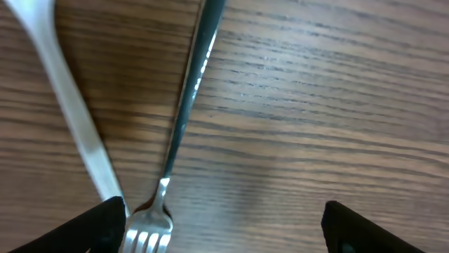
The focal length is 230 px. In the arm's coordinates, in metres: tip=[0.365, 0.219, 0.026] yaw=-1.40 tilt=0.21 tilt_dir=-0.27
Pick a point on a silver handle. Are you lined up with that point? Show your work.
Silver handle: pixel (74, 120)
Spot straight below the gripper: (217, 170)
Offset right in the image ~ -0.073 m
Offset up in the image ~ 0.030 m
Image right, in the arm's axes = (cos(yaw), sin(yaw)) = (cos(-1.40), sin(-1.40)) = (0.170, -0.985)
Image up, in the arm's axes = (-sin(yaw), cos(yaw)) = (0.985, 0.170)
Move = offset right * image right + offset up * image up = -0.073 * (0.170, -0.985) + 0.030 * (0.985, 0.170) = (0.017, 0.077) m
Goal = tip + move = (0.365, 0.219) + (0.017, 0.077) = (0.382, 0.296) m
Length of the move = sqrt(0.017**2 + 0.077**2) = 0.079 m
Lined up (within 0.02 m)? 0.079 >= 0.02, so no
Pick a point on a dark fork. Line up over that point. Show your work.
Dark fork: pixel (191, 83)
Spot straight below the gripper: (217, 170)
Offset right in the image ~ -0.013 m
Offset up in the image ~ 0.048 m
Image right, in the arm's axes = (cos(yaw), sin(yaw)) = (cos(-1.40), sin(-1.40)) = (0.170, -0.985)
Image up, in the arm's axes = (-sin(yaw), cos(yaw)) = (0.985, 0.170)
Move = offset right * image right + offset up * image up = -0.013 * (0.170, -0.985) + 0.048 * (0.985, 0.170) = (0.045, 0.021) m
Goal = tip + move = (0.365, 0.219) + (0.045, 0.021) = (0.410, 0.240) m
Length of the move = sqrt(0.045**2 + 0.021**2) = 0.050 m
Lined up before moving (within 0.02 m)? 0.050 >= 0.02, so no
